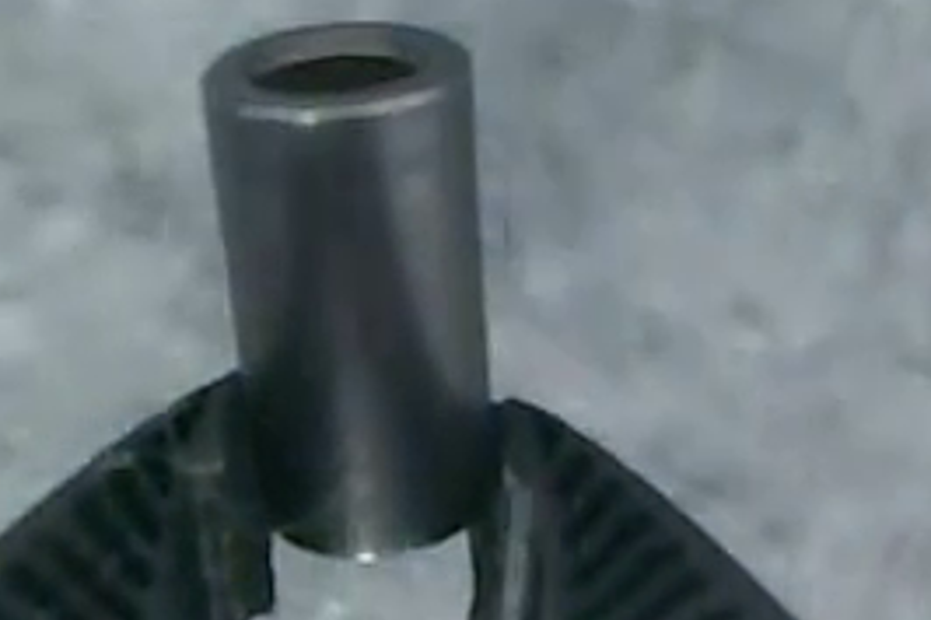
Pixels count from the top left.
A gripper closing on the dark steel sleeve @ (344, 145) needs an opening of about 0.7 inches.
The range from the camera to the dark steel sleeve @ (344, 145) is 4.0 inches.
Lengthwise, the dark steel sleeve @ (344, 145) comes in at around 1.5 inches.
